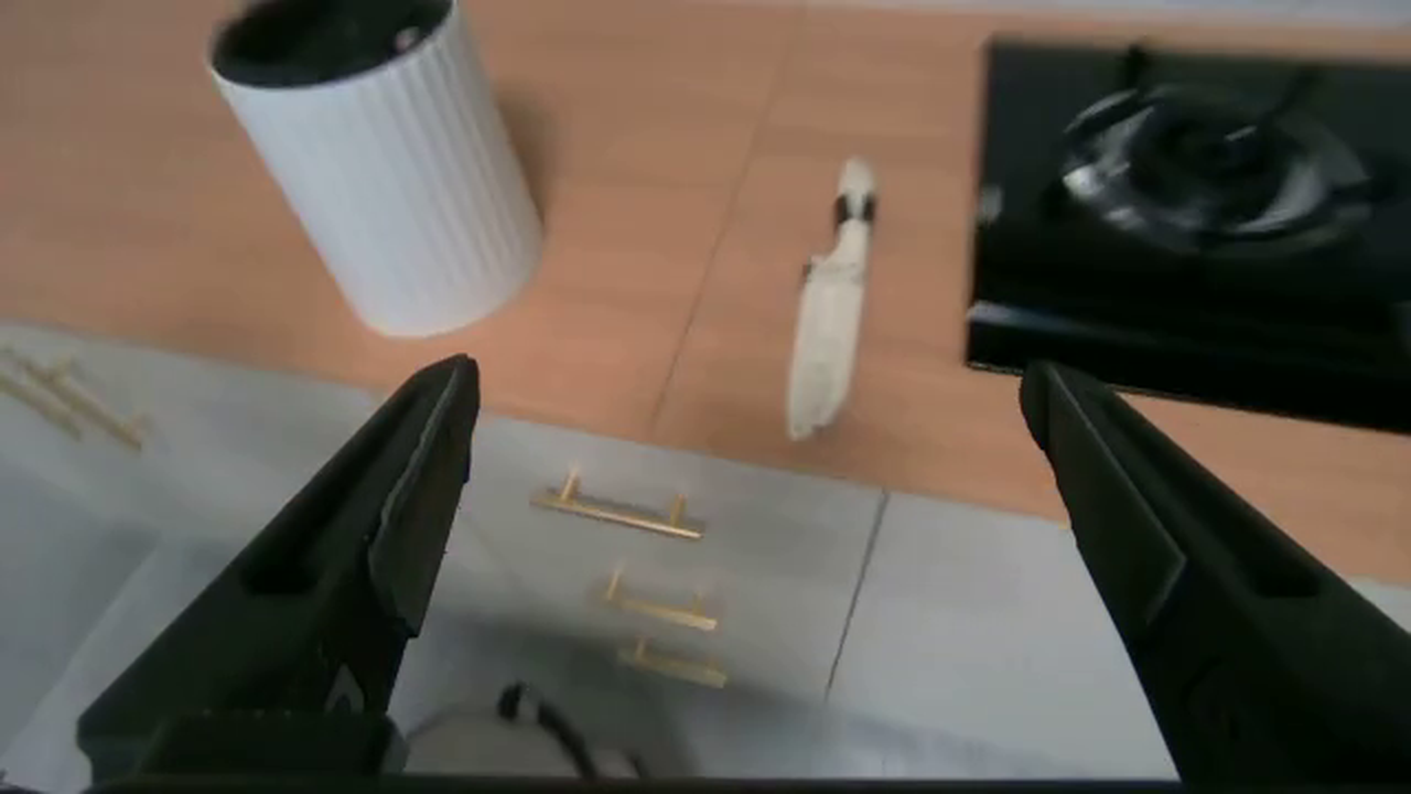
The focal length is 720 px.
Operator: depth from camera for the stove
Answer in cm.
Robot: ~52.5 centimetres
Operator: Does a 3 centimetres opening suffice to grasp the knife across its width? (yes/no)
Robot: no
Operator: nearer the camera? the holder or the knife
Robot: the holder
